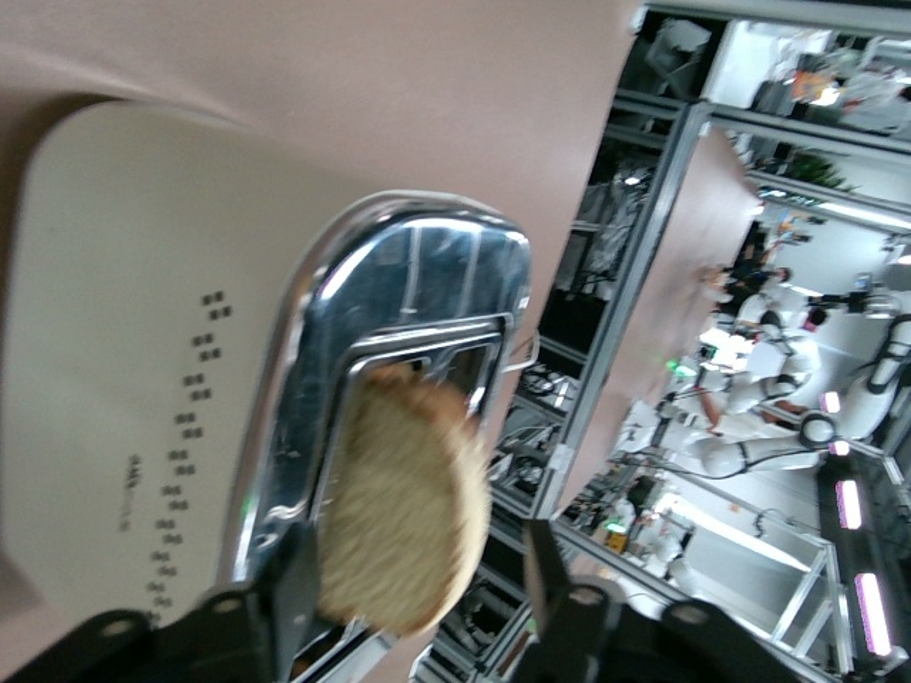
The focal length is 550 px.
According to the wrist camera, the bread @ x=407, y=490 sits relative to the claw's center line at 0.008m up.
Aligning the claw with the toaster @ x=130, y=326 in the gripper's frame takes 0.099m to the left and 0.063m up.
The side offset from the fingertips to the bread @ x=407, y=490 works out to 0.006m to the left.
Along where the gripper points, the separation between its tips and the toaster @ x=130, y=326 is 0.028m.
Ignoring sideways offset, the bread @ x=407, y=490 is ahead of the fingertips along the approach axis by 0.023m.
